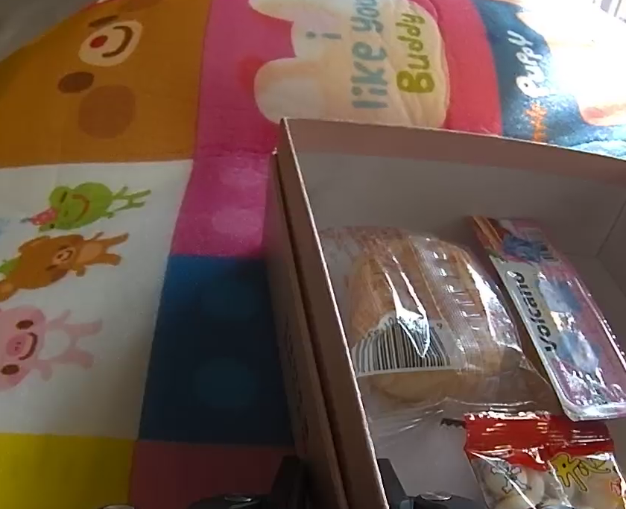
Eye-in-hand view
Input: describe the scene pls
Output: An open box sits on a colorful cartoon-print fabric with animal characters and color blocks. Inside it are a few packaged items, including a wrapped bread-like item, a flat pack and a small snack bag. Dark gripper tips show at the bottom edge.
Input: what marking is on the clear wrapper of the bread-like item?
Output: a black and white barcode
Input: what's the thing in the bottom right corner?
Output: It's a clear snack packet with a red top and round, pale pieces inside.
Input: Looking at this photo, is point [461, 256] or point [455, 396] farther from where the picture was taken? Tell me briefly.
Output: point [461, 256]
